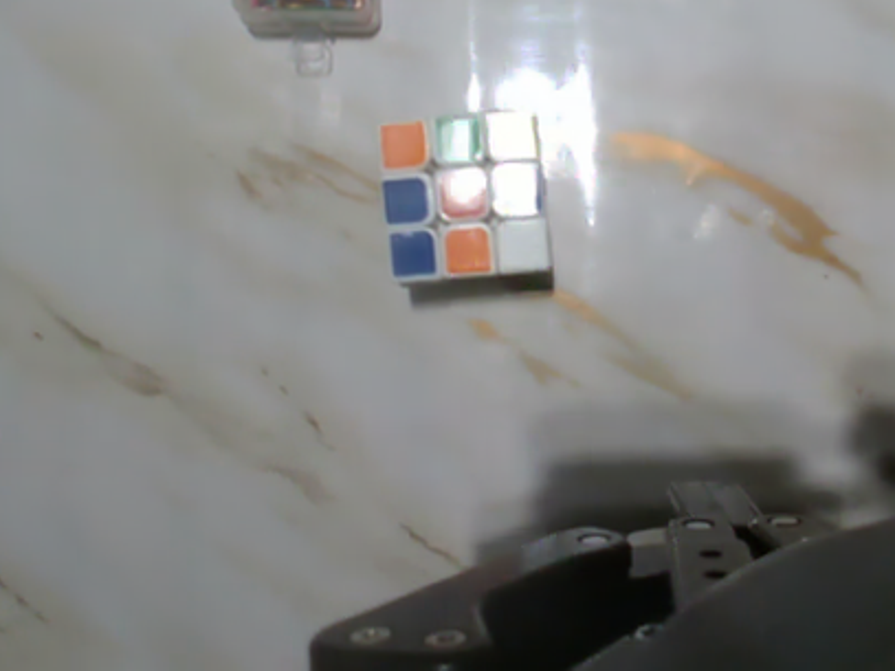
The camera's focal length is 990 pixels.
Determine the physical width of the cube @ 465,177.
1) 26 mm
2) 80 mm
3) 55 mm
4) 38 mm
3

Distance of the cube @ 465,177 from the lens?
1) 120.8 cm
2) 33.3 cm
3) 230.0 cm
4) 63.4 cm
2

